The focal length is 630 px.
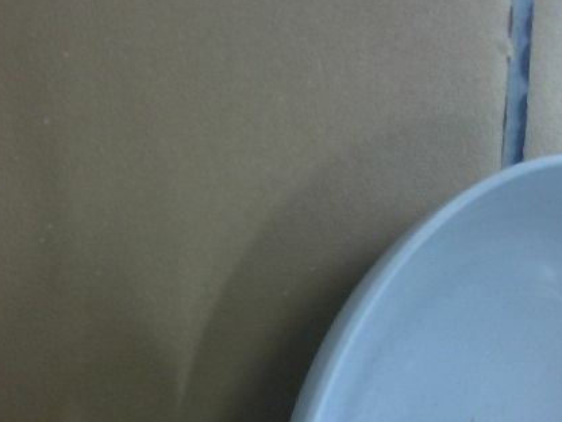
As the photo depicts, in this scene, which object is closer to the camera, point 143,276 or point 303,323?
point 143,276

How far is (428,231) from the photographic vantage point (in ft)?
0.554

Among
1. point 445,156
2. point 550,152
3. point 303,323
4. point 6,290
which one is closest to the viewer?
point 6,290

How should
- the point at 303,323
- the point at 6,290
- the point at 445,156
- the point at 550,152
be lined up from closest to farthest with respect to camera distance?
the point at 6,290 < the point at 303,323 < the point at 445,156 < the point at 550,152

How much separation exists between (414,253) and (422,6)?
0.244 feet

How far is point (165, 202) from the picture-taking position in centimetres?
15.1

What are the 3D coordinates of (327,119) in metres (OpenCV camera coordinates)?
(0.013, -0.025, 0.174)

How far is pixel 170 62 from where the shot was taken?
5.96 inches

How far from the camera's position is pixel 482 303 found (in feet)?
0.645

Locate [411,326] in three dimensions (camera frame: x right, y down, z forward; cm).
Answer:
(3.7, 3.3, 18.1)

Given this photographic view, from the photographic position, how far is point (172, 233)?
0.152 meters

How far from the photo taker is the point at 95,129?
14.3 centimetres

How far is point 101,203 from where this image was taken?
5.65 inches

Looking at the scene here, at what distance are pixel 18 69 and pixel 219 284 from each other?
6.9cm

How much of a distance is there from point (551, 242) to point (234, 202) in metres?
0.109

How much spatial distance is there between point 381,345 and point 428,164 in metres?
0.056

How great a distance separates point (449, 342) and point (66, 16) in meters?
0.138

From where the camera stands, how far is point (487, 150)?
0.203 metres

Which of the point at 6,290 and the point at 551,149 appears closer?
the point at 6,290

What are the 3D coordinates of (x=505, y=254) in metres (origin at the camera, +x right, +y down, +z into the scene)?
(0.069, 0.014, 0.198)

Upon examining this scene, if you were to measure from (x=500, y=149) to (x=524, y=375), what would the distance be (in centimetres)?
7.4

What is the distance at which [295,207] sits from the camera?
0.554 feet
